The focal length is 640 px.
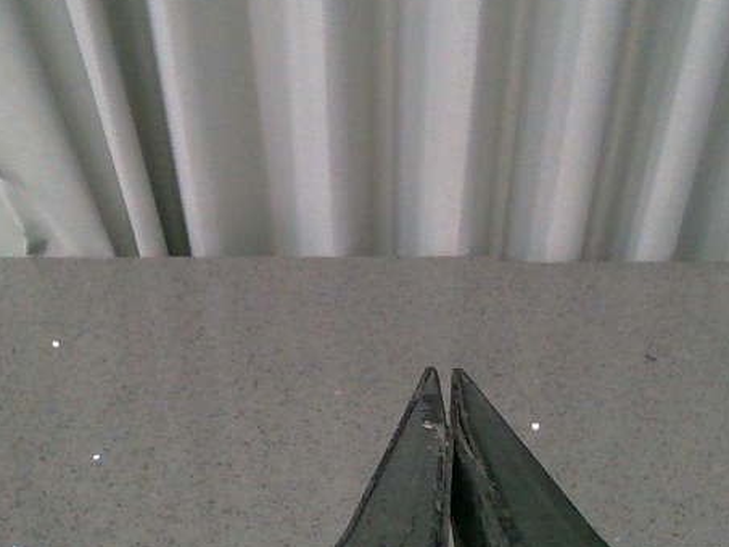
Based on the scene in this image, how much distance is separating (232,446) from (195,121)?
0.314 m

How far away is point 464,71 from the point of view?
575 mm

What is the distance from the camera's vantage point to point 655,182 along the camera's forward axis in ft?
2.114

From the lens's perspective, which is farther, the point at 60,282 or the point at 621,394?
the point at 60,282

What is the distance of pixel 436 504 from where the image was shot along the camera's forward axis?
72 mm

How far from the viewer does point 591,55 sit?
560 mm

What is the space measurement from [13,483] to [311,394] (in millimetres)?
212

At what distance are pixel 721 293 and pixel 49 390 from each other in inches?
24.18

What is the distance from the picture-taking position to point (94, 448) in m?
0.465

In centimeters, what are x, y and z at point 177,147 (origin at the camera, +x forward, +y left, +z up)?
(62.9, 18.4, 12.5)

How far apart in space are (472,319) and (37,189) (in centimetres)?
45.2

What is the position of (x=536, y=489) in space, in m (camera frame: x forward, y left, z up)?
(0.074, -0.020, -0.025)

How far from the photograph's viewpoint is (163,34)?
0.556m

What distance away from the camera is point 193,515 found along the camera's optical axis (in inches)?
16.41

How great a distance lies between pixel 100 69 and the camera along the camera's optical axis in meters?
0.562

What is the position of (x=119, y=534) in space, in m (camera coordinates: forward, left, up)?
(0.406, 0.152, -0.162)

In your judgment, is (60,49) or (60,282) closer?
(60,49)

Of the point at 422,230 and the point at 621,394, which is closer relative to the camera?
the point at 621,394

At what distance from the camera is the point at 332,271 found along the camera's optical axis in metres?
0.664

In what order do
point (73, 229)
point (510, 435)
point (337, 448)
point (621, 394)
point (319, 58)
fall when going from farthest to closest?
point (73, 229)
point (319, 58)
point (621, 394)
point (337, 448)
point (510, 435)

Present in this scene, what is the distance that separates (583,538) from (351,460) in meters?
0.399

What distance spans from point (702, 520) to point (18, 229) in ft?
2.225

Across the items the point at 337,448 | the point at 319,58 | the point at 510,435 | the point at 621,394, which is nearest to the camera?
the point at 510,435
